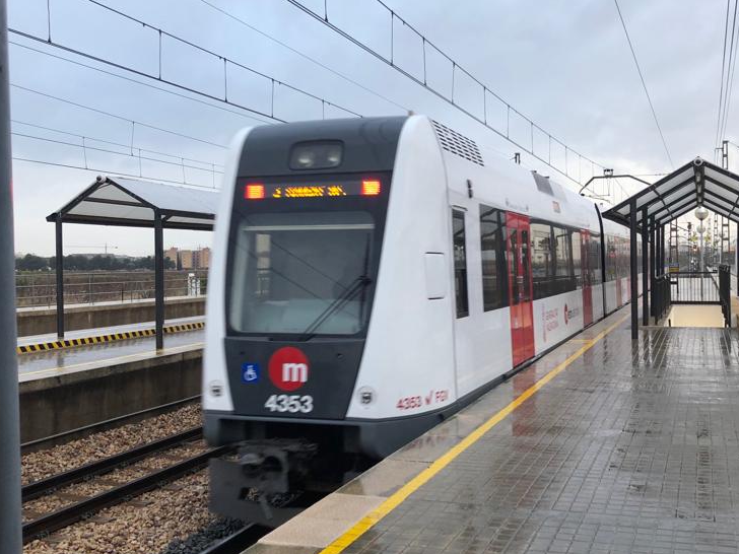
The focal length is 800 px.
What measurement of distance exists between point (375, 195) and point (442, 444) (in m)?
2.17

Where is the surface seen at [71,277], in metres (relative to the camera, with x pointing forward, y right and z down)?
(29.63, -10.93, 0.02)

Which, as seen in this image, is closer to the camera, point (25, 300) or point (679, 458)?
point (679, 458)

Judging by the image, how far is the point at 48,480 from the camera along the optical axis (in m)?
8.57

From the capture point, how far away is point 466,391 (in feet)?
25.9

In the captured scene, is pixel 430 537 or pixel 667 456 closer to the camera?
pixel 430 537

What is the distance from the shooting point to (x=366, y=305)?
656 cm

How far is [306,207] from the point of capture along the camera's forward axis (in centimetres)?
690

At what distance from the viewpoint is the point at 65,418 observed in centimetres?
1149

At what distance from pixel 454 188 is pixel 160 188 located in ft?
30.0

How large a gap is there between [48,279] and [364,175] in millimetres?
23364

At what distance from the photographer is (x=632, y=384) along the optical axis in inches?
384

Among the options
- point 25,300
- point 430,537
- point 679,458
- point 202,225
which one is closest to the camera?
point 430,537

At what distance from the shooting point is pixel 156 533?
7.20 meters

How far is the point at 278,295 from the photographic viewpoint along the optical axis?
22.5ft

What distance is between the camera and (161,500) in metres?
8.15

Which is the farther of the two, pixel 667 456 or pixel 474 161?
pixel 474 161

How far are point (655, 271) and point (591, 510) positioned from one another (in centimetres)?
1709

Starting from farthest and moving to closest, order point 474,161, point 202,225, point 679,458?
point 202,225 > point 474,161 > point 679,458

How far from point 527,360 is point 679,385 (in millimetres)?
2041

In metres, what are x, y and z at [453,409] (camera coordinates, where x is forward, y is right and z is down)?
(7.46, 0.78, 1.24)

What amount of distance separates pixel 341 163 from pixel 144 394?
7.75 m

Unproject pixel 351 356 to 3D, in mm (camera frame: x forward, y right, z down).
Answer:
(6476, -143, 644)
